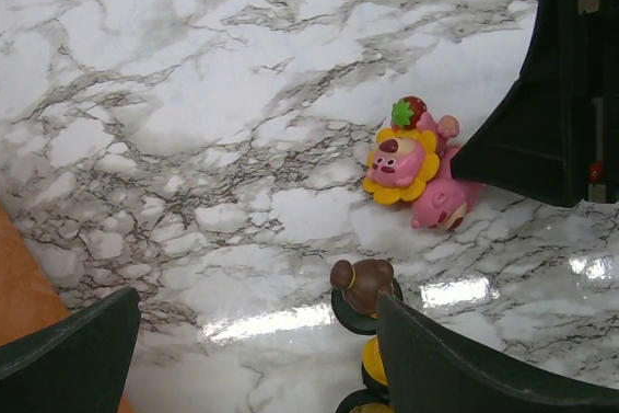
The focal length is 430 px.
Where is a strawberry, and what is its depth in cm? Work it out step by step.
Position in the image: (408, 110)
Edges: (409, 96), (409, 129)
Span in the image = 129 − 96 = 33 px
Real span ≈ 2.0 cm
Depth = focal length × real span ÷ span in the image = 430 × 2.0 ÷ 33 = 26.1 cm
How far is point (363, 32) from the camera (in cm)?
33.4
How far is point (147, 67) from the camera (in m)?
0.363
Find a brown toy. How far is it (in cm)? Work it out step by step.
Position in the image: (362, 280)
Edges: (334, 288), (393, 288)
Span in the image = 393 − 334 = 59 px
Real span ≈ 3.3 cm
Depth = focal length × real span ÷ span in the image = 430 × 3.3 ÷ 59 = 24.1 cm
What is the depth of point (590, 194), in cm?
19.4
